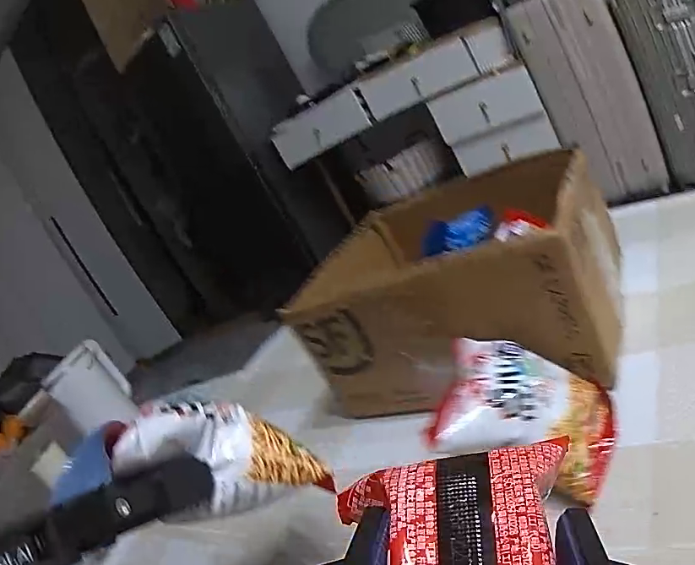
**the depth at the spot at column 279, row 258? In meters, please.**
2.593m

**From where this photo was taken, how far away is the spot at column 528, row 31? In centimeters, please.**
163.3cm

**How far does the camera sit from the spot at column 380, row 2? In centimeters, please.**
219.8cm

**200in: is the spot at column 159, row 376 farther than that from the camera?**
No

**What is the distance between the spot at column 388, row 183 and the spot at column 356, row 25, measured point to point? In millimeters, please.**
868mm

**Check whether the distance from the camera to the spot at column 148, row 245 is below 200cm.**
No

